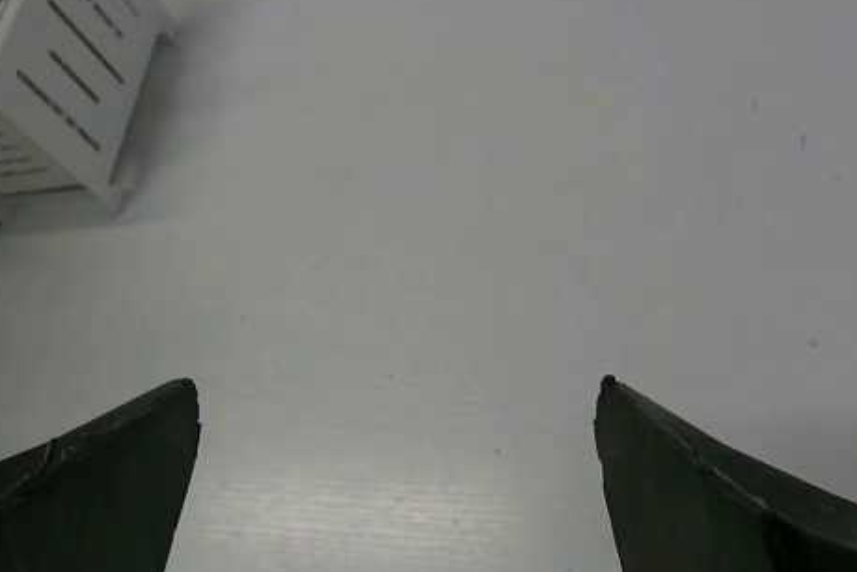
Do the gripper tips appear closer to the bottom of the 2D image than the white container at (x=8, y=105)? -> yes
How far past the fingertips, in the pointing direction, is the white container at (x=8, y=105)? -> approx. 29.3 centimeters
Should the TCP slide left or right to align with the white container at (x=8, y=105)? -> left
